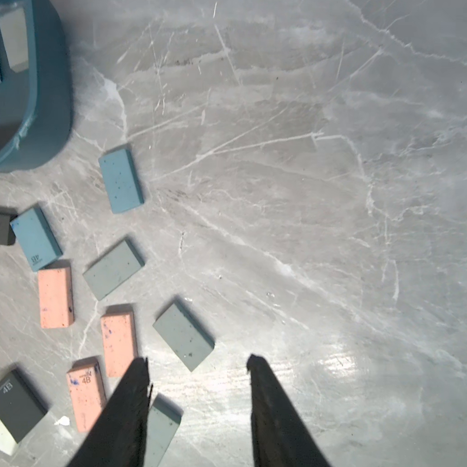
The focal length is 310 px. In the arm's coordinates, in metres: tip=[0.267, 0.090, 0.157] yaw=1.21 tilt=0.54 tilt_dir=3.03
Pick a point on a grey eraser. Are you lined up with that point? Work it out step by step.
Grey eraser: at (182, 335)
Spot straight below the gripper: (228, 281)
Gap right in the image ≈ -0.034 m
Gap up in the image ≈ -0.037 m
Image right, in the arm's axes = (cos(yaw), sin(yaw)) = (cos(1.21), sin(1.21)) = (0.353, 0.936)
Image up, in the arm's axes = (-sin(yaw), cos(yaw)) = (-0.936, 0.353)
Move = gap right × image right + gap up × image up = -0.034 × (0.353, 0.936) + (-0.037) × (-0.936, 0.353) = (0.023, -0.045) m
Goal = tip + move = (0.267, 0.090) + (0.023, -0.045) = (0.290, 0.045) m
Length of the move = √(0.023² + (-0.045)²) = 0.051 m
Lined up (within 0.02 m)? 0.051 ≥ 0.02, so no
